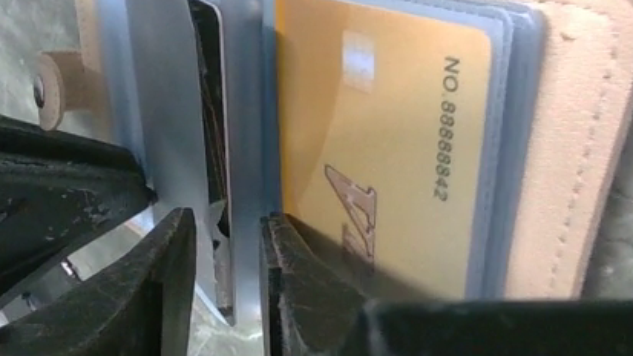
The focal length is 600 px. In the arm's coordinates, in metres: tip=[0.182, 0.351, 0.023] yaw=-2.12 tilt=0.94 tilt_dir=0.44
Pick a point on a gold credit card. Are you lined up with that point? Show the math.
Gold credit card: pixel (380, 89)
Going straight down, the gripper lands at: (240, 214)
Error right in the picture ≈ 0.036 m
Error up in the picture ≈ 0.041 m
Picture right, in the arm's axes = (cos(yaw), sin(yaw)) = (cos(-2.12), sin(-2.12)) = (-0.522, -0.853)
Picture up, in the arm's axes = (-sin(yaw), cos(yaw)) = (0.853, -0.522)
Move = error right × picture right + error up × picture up = 0.036 × (-0.522, -0.853) + 0.041 × (0.853, -0.522) = (0.016, -0.052) m
New position = tip + move = (0.182, 0.351) + (0.016, -0.052) = (0.198, 0.299) m
Length of the move = √(0.016² + (-0.052)²) = 0.054 m
Lined up (within 0.02 m)? 0.054 ≥ 0.02, so no
